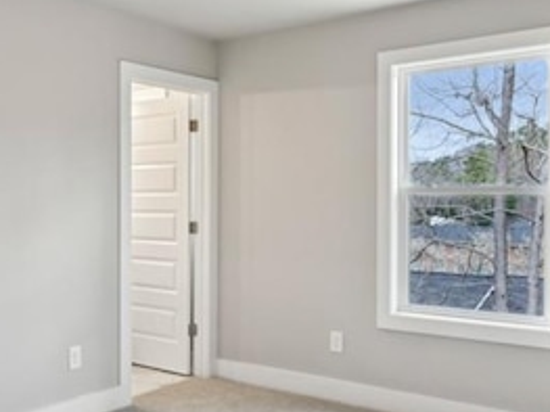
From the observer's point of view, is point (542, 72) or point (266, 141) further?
point (266, 141)

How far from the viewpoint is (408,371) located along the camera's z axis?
410cm

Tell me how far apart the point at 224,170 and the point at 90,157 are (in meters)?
1.15

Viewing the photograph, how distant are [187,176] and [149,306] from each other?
1042 millimetres

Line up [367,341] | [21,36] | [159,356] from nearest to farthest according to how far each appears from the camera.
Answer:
1. [21,36]
2. [367,341]
3. [159,356]

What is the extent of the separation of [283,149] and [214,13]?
978 millimetres

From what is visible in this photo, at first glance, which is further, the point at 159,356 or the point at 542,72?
the point at 159,356

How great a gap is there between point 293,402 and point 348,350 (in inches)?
18.2

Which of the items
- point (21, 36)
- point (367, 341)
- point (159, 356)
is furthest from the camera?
point (159, 356)

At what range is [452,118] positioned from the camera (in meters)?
4.05

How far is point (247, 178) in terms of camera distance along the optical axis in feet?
15.6

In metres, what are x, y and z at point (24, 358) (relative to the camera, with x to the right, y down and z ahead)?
(-1.32, 0.80, 3.61)

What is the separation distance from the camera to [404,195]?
13.7ft

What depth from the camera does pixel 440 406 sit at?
3.97 metres

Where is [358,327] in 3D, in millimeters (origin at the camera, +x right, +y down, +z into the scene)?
(504, 738, 4286)

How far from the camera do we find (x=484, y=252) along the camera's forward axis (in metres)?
3.95

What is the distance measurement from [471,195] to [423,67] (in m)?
0.79

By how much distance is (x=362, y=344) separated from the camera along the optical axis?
168 inches

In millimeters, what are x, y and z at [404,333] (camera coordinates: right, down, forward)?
(749, 742, 4110)

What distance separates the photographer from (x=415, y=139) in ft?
13.7

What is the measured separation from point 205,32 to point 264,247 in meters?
1.49

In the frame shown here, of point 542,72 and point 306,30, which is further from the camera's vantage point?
point 306,30

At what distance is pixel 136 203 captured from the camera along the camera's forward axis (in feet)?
17.0
